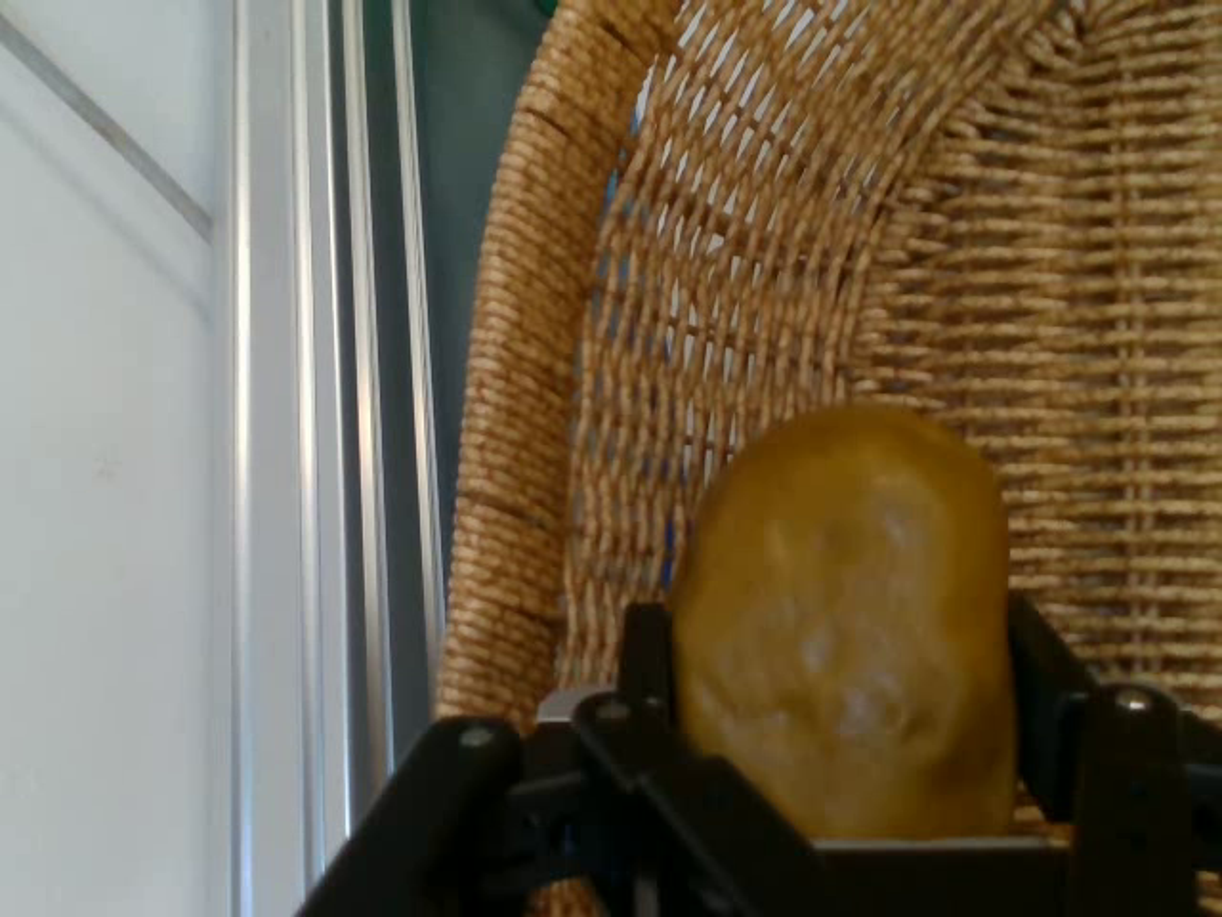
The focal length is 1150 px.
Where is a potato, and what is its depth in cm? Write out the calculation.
Position in the image: (850, 623)
Opposite edges: (673, 630), (1007, 617)
Span in the image = √((1007 − 673)² + (630 − 617)²) = 334 px
Actual span ≈ 4.7 cm
Distance = focal length × actual span ÷ span in the image = 1150 × 4.7 ÷ 334 = 16.2 cm
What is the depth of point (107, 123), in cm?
41.3
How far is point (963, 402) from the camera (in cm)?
22.7
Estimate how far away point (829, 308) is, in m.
0.242
